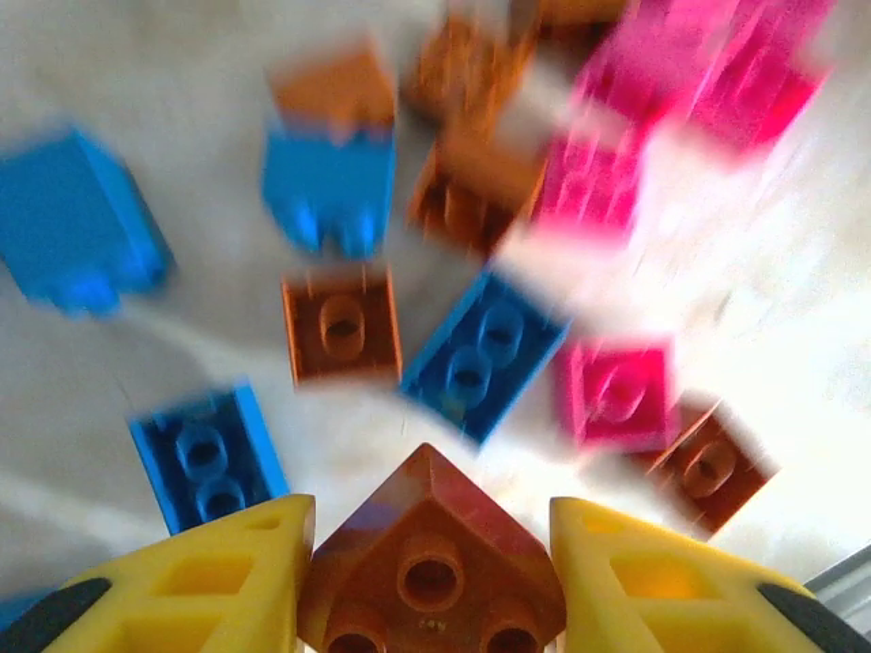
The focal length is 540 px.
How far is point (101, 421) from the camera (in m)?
0.172
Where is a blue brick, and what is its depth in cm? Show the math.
Location: (83, 244)
Opposite edges: (30, 148), (114, 311)
Span in the image = √((114 - 30)² + (311 - 148)²) = 183 px
True span ≈ 4.9 cm
Distance from the camera = focal length × true span / span in the image = 540 × 4.9 / 183 = 14.5 cm
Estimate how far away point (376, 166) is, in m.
0.134
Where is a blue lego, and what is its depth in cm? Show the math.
Location: (207, 452)
Opposite edges: (150, 478), (268, 435)
Span in the image = √((268 - 150)² + (478 - 435)²) = 126 px
True span ≈ 3.5 cm
Distance from the camera = focal length × true span / span in the image = 540 × 3.5 / 126 = 15.0 cm
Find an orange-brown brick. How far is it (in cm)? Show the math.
Location: (340, 320)
Opposite edges: (287, 335), (395, 321)
Span in the image = √((395 - 287)² + (335 - 321)²) = 109 px
True span ≈ 3.2 cm
Distance from the camera = focal length × true span / span in the image = 540 × 3.2 / 109 = 15.9 cm
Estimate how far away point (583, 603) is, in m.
0.067
